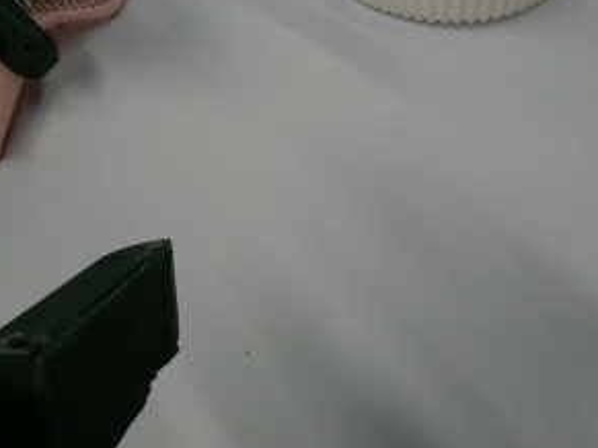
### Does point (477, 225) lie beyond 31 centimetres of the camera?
no

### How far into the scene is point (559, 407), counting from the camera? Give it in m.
about 0.121 metres

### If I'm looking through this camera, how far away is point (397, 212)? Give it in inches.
about 6.8 inches

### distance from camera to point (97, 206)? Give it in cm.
about 21.0 centimetres

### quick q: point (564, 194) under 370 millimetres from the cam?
yes

